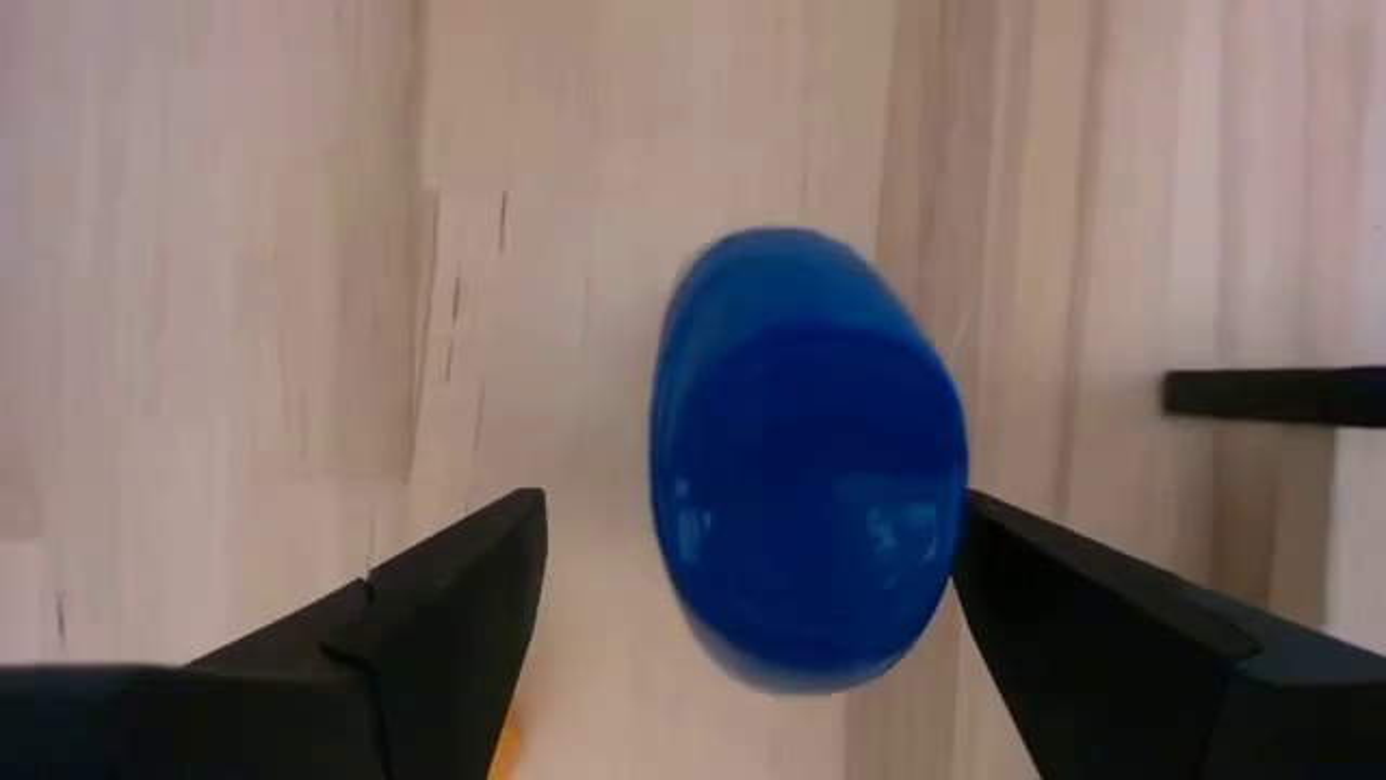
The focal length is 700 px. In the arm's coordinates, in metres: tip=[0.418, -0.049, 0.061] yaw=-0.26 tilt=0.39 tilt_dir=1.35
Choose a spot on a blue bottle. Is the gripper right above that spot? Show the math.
Blue bottle: pixel (806, 410)
Where the gripper would land: (754, 514)
Gap right in the picture ~ 0.004 m
Gap up in the picture ~ 0.016 m
Picture right, in the arm's axes = (cos(yaw), sin(yaw)) = (cos(-0.26), sin(-0.26)) = (0.966, -0.257)
Picture up, in the arm's axes = (-sin(yaw), cos(yaw)) = (0.257, 0.966)
Move = gap right * picture right + gap up * picture up = 0.004 * (0.966, -0.257) + 0.016 * (0.257, 0.966) = (0.008, 0.014) m
Goal = tip + move = (0.418, -0.049) + (0.008, 0.014) = (0.426, -0.035) m
Length of the move = sqrt(0.008**2 + 0.014**2) = 0.016 m
Lined up (within 0.02 m)? 0.016 < 0.02, so yes
